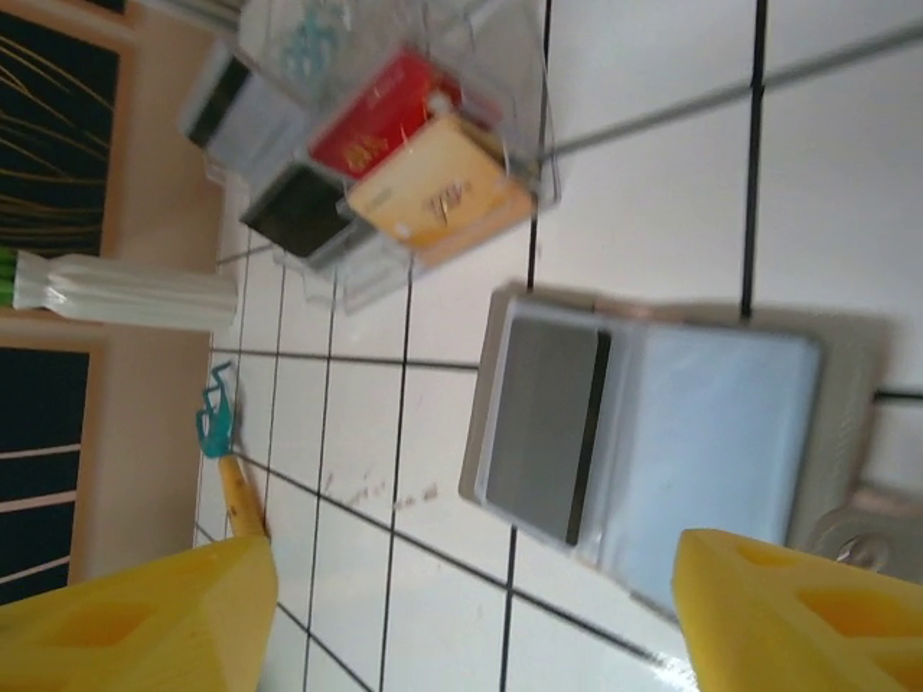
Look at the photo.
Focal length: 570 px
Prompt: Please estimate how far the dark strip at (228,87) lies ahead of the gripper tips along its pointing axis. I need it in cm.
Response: Approximately 26.0 centimeters.

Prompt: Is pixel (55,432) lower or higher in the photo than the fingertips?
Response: Higher.

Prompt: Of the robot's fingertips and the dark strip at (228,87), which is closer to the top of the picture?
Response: The dark strip at (228,87).

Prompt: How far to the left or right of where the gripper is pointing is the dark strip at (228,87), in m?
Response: Left: 0.125 meters.

